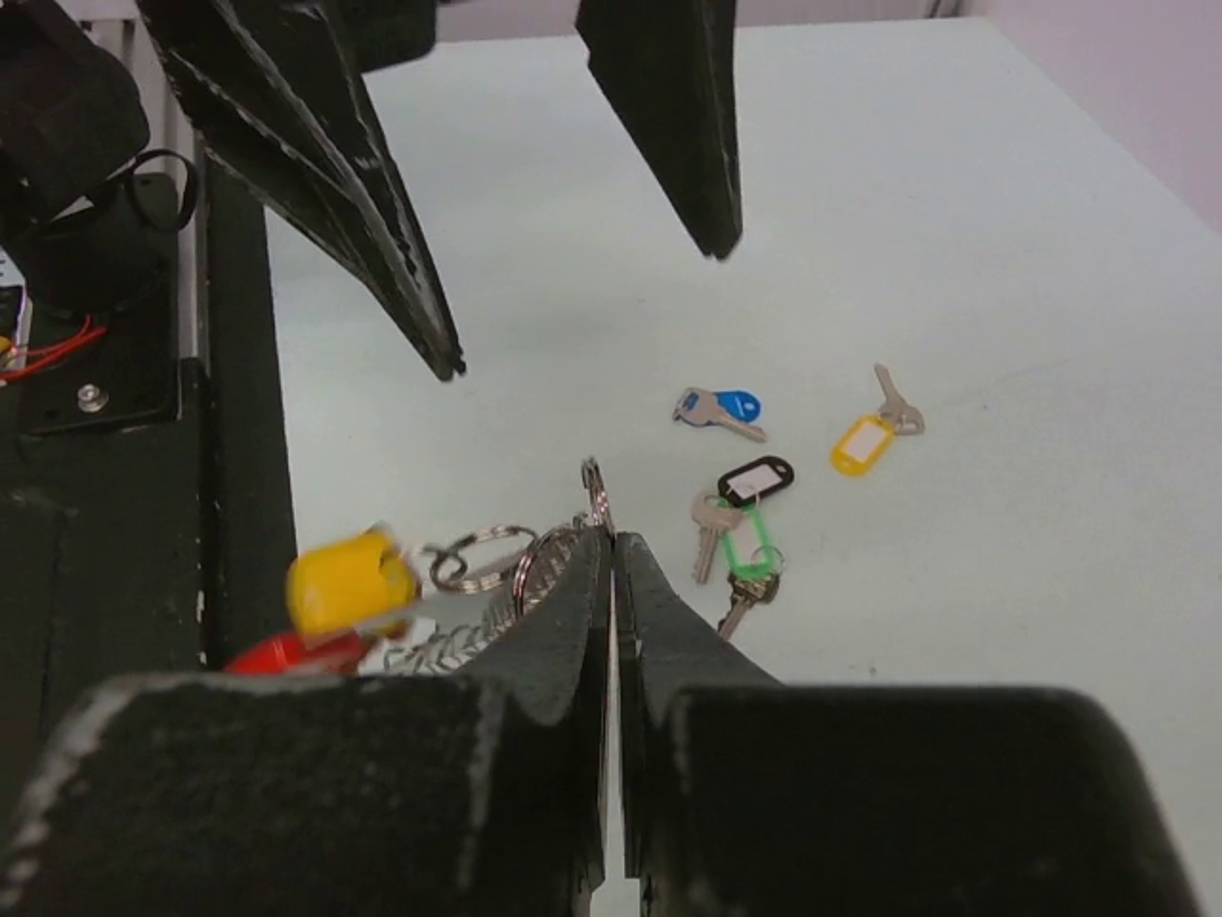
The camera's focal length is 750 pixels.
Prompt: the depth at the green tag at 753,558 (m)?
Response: 0.376 m

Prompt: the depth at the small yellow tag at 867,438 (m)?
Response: 0.428 m

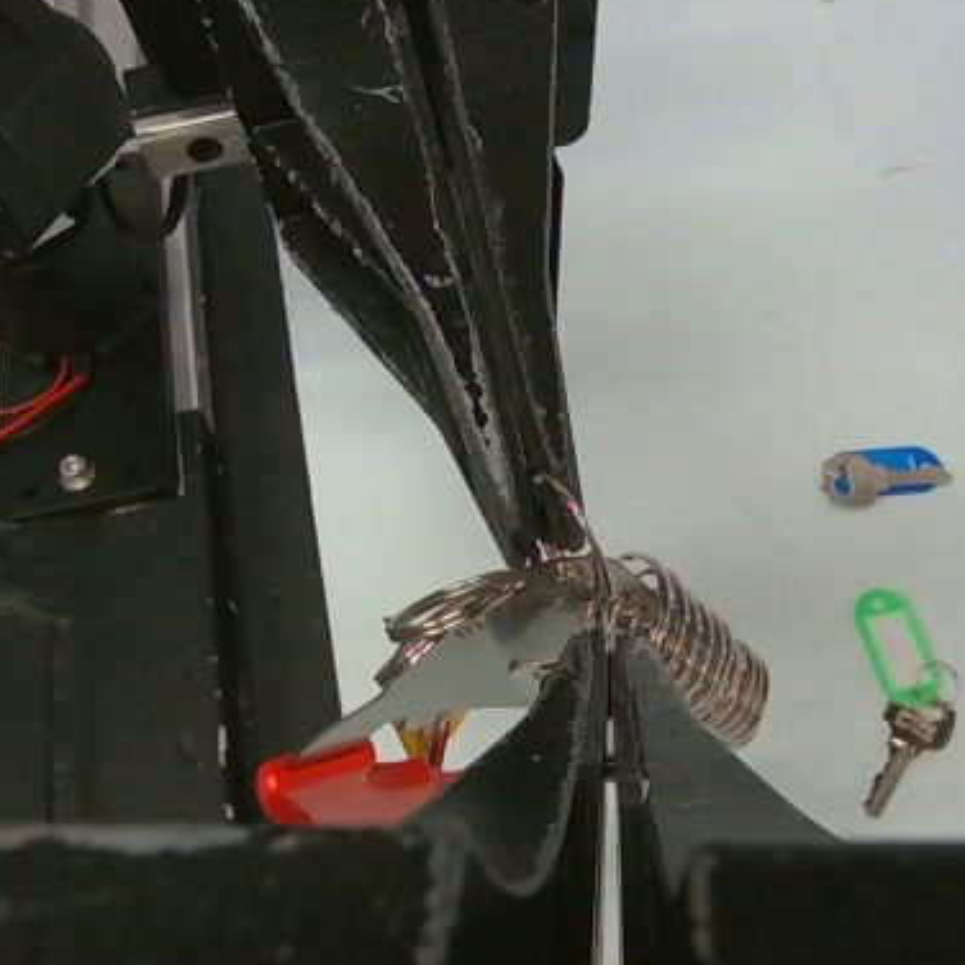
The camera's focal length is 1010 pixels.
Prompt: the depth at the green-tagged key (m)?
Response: 0.380 m

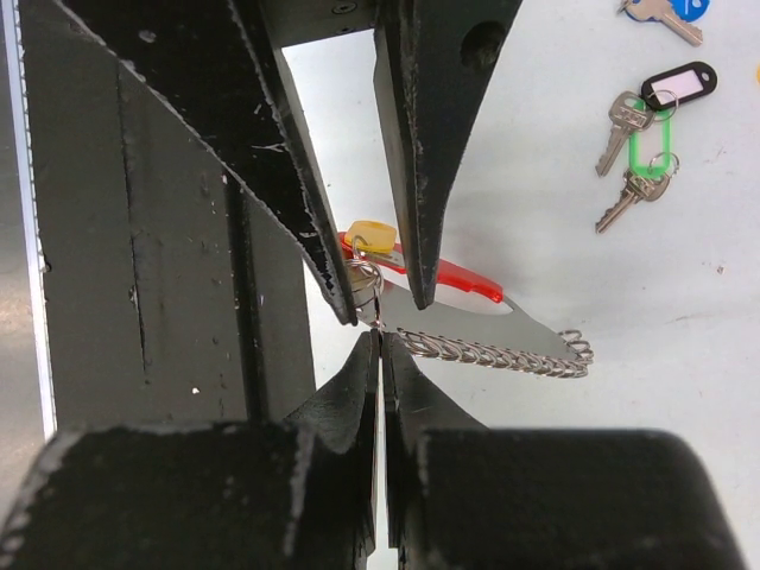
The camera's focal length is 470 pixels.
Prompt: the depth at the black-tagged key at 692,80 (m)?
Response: 0.271 m

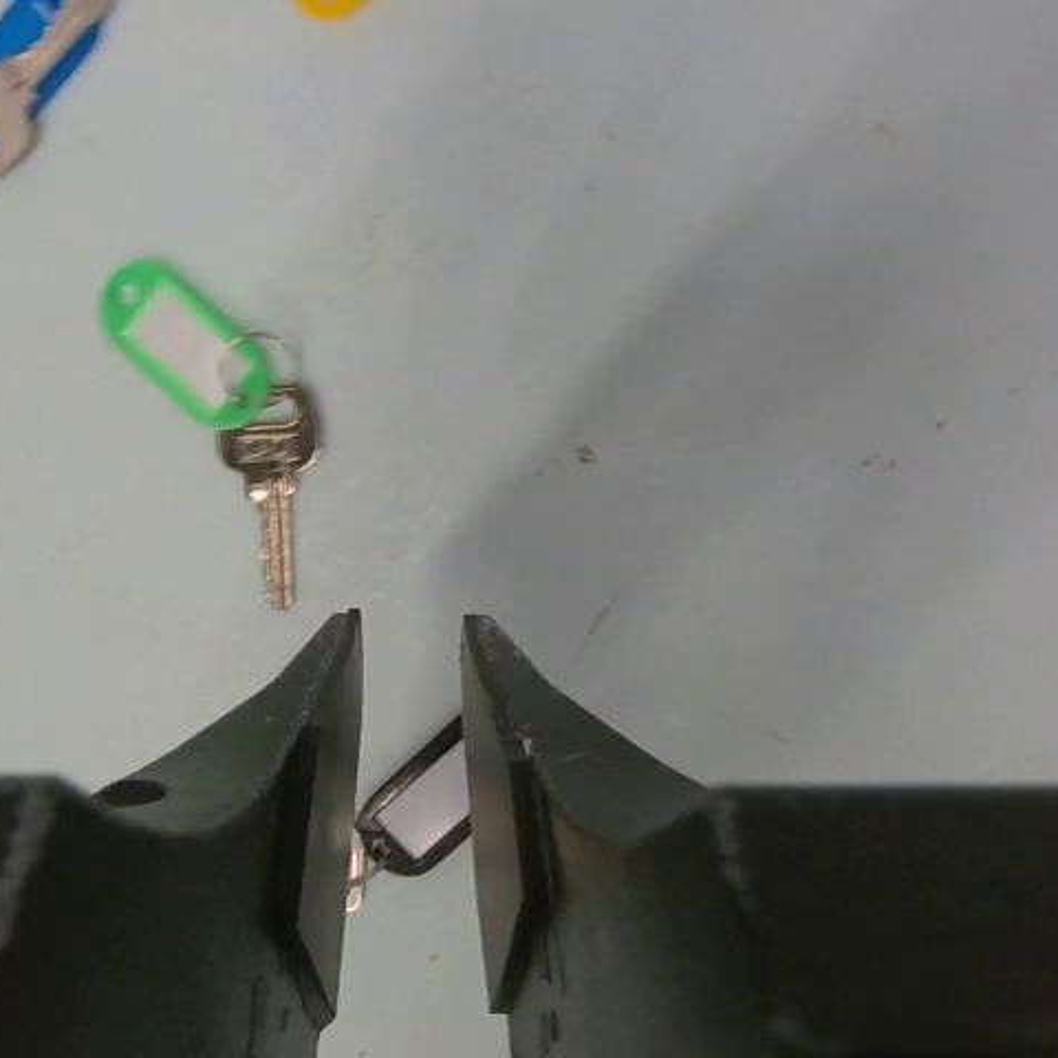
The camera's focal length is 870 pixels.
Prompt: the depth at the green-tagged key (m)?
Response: 0.203 m

